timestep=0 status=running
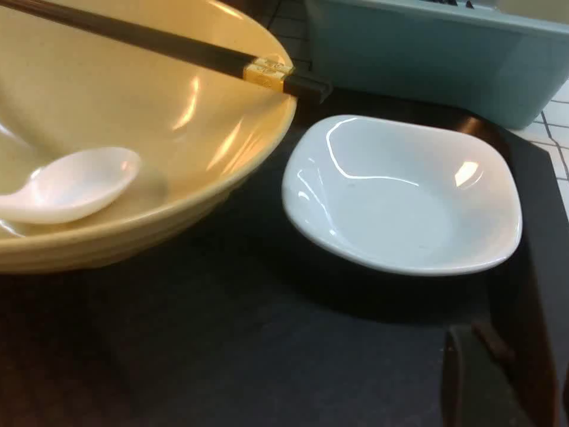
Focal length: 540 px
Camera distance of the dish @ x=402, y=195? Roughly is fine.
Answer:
28 centimeters
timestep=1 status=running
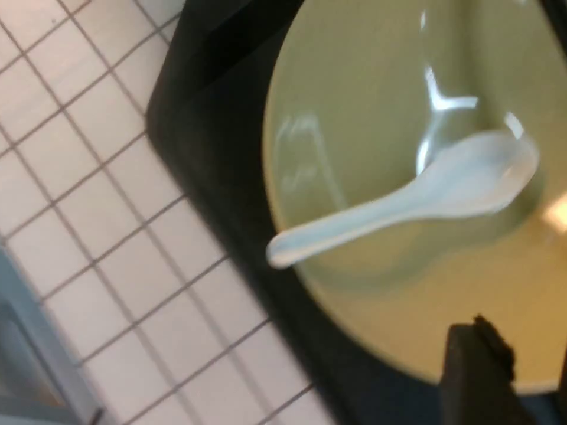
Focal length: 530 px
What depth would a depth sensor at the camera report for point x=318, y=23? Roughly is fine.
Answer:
27 centimeters
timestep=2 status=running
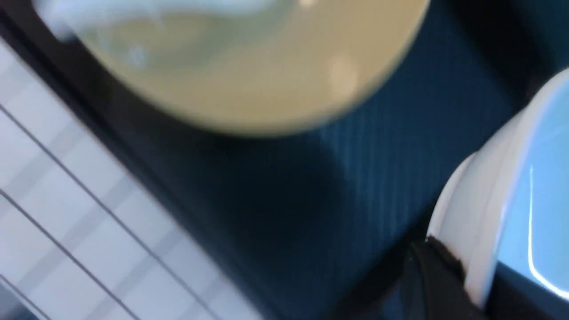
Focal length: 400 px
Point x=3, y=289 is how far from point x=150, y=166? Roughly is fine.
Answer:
13 centimeters
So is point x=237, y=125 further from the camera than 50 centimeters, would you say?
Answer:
nope
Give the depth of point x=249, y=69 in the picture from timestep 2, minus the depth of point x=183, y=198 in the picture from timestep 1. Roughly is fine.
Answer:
-7 centimeters
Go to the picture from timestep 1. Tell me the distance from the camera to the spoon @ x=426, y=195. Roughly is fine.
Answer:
29 centimeters
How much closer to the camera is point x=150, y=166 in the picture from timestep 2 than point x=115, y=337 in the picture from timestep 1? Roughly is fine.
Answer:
6 centimeters
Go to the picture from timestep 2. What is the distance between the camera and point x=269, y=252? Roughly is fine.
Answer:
30 centimeters
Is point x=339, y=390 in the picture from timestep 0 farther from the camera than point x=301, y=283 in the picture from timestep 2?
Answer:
nope
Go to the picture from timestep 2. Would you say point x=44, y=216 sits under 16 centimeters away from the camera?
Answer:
nope
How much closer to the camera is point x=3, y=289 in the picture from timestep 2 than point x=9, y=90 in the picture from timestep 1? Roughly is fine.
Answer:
10 centimeters
